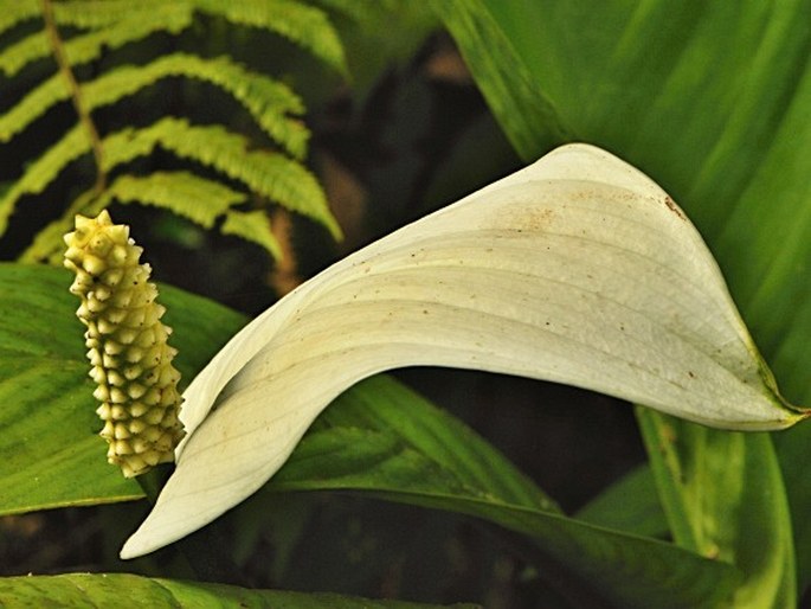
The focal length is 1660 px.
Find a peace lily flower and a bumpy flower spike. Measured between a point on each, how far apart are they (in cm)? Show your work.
Peace lily flower: pixel (481, 311), depth: about 32.3 cm
Bumpy flower spike: pixel (126, 344), depth: about 32.7 cm
Gap across the image: about 7.0 cm
Depth gap = 32.7 - 32.3 = 0.4 cm
Straight-line distance = sqrt(gap across the image^2 + depth gap^2) = sqrt(7.0^2 + 0.4^2) = 7.0 cm
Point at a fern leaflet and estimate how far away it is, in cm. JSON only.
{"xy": [175, 194], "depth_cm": 51.9}
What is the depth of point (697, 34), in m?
0.377
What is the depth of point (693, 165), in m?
0.388
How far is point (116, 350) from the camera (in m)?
0.327
